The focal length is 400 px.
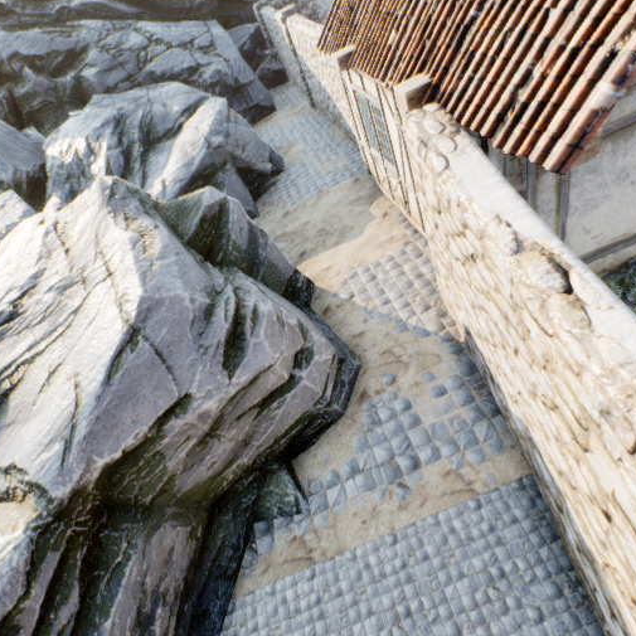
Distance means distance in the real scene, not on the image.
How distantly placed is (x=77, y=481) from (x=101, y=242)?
113 inches

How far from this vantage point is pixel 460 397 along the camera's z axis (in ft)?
17.9

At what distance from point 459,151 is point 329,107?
10251 millimetres

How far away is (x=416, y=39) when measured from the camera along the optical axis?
5171 mm

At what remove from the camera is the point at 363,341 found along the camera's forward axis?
6639mm

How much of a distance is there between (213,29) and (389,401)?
17597mm

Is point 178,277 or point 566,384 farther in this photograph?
point 178,277

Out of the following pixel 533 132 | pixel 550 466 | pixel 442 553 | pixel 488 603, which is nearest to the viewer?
pixel 533 132

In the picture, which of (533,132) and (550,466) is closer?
(533,132)

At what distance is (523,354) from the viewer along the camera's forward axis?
3244 millimetres

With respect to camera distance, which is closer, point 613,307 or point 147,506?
point 613,307

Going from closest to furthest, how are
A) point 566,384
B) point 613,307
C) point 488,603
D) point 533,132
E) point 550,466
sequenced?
1. point 613,307
2. point 566,384
3. point 533,132
4. point 550,466
5. point 488,603

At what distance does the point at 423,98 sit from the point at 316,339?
3.32 metres

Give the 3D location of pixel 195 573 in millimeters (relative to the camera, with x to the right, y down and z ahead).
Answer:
(-1400, 2899, 4759)

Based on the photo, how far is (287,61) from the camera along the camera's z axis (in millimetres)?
16540

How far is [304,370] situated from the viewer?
5.00 meters

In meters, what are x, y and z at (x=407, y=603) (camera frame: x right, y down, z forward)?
(0.89, 2.85, 4.25)

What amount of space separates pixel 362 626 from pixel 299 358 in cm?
280

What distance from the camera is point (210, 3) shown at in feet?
57.8

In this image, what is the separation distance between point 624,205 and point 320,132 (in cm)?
1020

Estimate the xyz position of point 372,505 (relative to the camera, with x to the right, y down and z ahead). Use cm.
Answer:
(64, 221, 496)

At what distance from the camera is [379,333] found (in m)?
6.64

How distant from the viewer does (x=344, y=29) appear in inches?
293
